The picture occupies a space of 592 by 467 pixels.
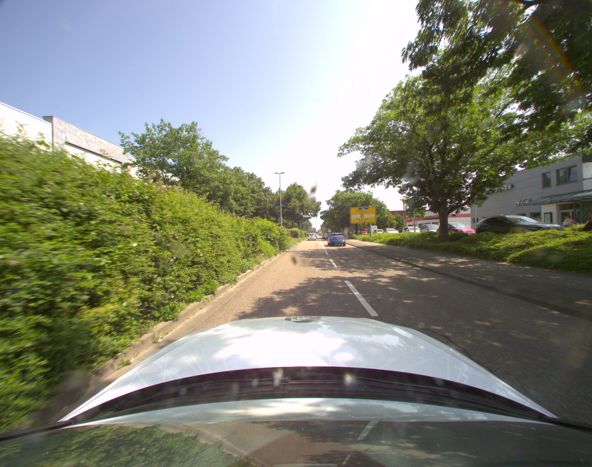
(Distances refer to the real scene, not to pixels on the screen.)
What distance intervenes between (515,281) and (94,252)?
892 centimetres

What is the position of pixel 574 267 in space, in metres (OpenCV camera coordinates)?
(8.20, 1.03, 6.62)

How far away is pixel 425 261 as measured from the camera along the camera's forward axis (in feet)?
33.8

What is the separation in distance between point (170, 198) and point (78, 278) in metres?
3.29

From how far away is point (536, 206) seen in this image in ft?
83.8

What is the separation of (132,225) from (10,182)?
1.19 m

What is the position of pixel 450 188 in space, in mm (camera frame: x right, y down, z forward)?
(9385, -2724, 13874)

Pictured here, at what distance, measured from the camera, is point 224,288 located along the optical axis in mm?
5907

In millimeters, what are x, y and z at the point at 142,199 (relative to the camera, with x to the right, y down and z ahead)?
(-2616, -532, 3667)

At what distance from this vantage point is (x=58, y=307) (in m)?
2.04

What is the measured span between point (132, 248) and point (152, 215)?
3.10ft

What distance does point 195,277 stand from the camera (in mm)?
4691

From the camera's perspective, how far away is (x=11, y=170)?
6.74 feet

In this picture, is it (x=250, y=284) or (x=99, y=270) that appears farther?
(x=250, y=284)

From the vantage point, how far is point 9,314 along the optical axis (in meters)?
1.73

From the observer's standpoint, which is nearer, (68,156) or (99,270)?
(99,270)

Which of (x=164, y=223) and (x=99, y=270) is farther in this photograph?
(x=164, y=223)

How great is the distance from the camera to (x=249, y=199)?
4350 centimetres

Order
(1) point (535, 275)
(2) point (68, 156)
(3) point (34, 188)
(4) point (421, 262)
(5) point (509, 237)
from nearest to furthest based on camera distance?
(3) point (34, 188) → (2) point (68, 156) → (1) point (535, 275) → (4) point (421, 262) → (5) point (509, 237)

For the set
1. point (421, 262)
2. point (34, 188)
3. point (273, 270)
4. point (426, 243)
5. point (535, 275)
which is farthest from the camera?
point (426, 243)

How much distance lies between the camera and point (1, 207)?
6.48ft

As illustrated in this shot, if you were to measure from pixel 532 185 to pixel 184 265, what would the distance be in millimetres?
36881

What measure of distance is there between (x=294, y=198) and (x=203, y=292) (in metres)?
44.8
